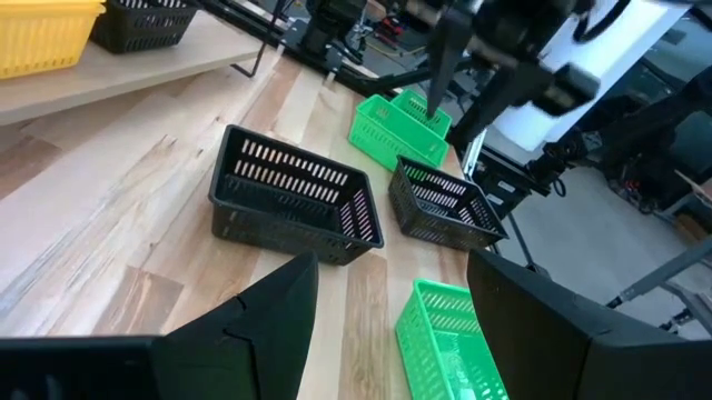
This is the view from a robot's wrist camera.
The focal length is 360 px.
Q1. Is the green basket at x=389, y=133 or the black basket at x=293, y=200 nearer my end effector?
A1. black basket

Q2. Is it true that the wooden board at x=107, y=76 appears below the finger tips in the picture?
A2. no

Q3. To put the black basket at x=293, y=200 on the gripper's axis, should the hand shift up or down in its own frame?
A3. down

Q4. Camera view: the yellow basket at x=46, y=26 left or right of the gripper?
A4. left

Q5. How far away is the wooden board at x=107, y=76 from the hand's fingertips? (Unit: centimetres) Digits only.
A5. 33.7

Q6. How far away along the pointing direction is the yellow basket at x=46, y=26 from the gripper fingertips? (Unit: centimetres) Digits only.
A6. 18.0

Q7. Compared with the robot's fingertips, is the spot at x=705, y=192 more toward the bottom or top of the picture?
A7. top

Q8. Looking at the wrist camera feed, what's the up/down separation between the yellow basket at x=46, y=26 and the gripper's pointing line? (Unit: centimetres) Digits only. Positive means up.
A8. +8.7

